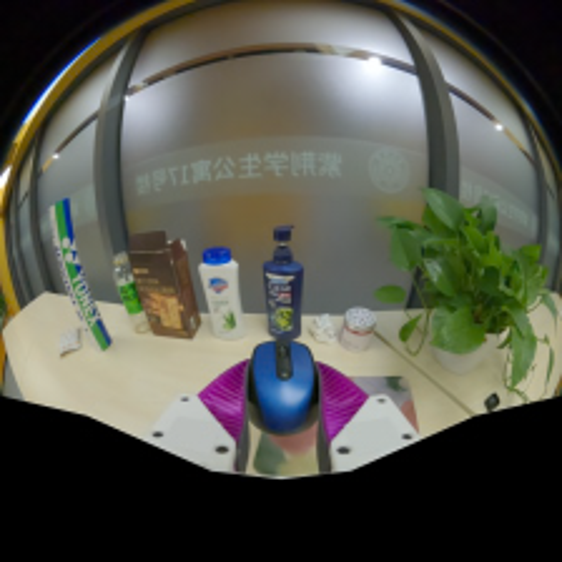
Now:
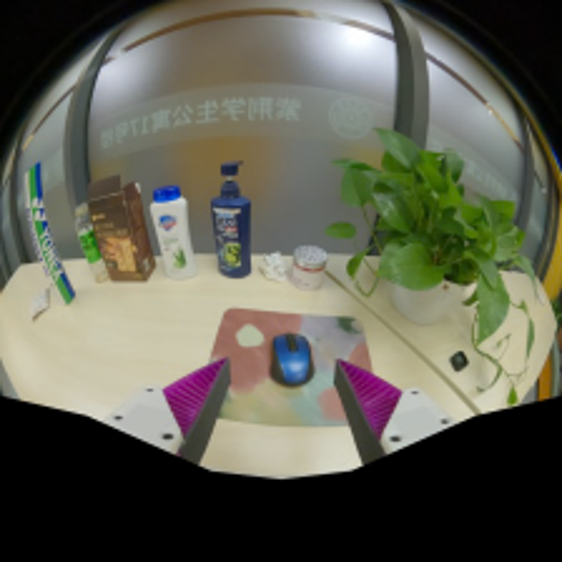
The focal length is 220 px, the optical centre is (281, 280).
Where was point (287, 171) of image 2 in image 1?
[331, 230]
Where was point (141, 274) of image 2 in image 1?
[187, 332]
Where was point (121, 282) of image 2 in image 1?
[164, 336]
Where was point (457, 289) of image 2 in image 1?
[494, 338]
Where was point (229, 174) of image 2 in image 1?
[282, 239]
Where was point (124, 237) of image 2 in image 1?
[170, 295]
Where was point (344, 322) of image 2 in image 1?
[392, 381]
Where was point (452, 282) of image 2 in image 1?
[490, 333]
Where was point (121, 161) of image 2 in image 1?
[160, 211]
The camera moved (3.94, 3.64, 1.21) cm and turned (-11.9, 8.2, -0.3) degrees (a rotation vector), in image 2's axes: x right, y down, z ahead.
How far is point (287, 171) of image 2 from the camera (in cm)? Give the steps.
Match in image 1: (331, 230)
Lens distortion: too large to triangulate
Depth ≈ 51.9 cm
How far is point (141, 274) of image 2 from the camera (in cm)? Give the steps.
Match in image 1: (187, 332)
Lens distortion: too large to triangulate
Depth ≈ 43.0 cm
